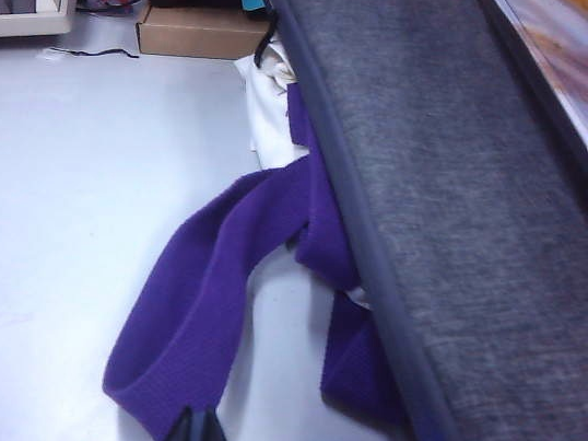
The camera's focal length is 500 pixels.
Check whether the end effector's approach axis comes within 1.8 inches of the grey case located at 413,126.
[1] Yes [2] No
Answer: 2
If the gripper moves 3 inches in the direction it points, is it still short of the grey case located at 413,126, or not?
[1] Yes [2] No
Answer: 1
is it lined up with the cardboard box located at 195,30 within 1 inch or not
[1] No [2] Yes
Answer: 1
